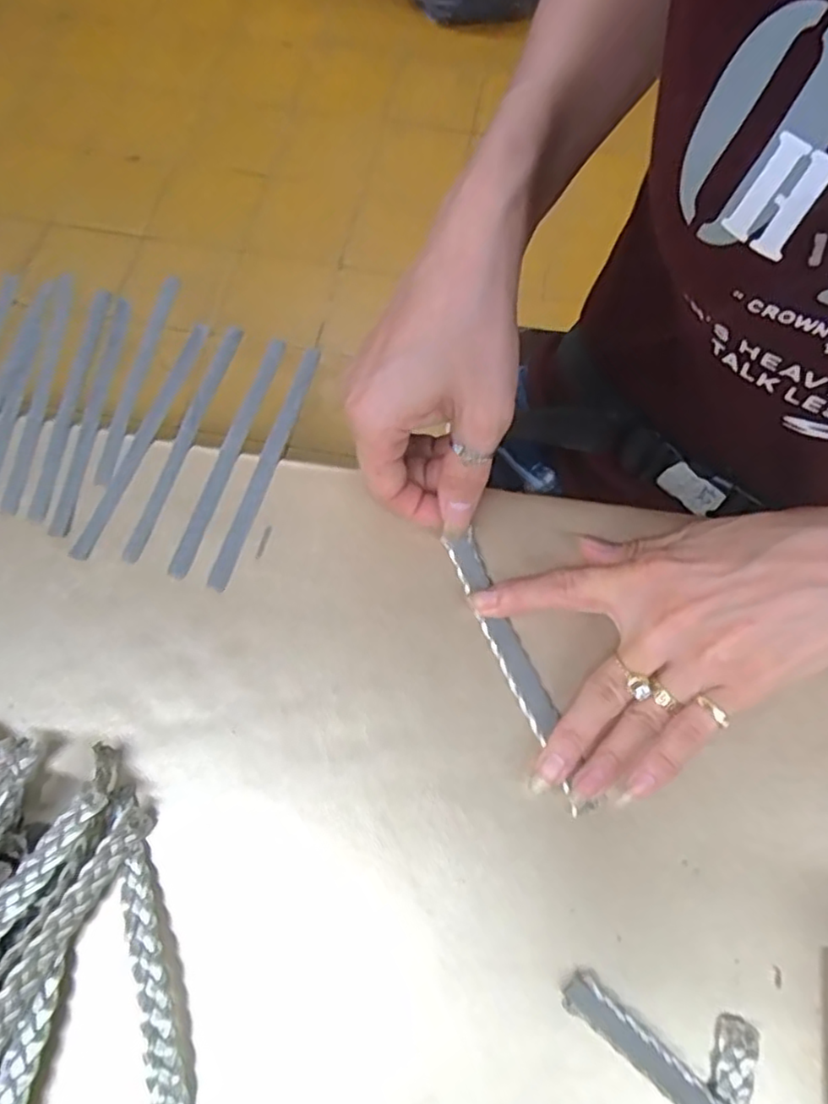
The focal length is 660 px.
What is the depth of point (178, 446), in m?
0.326
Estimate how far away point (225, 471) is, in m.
0.326
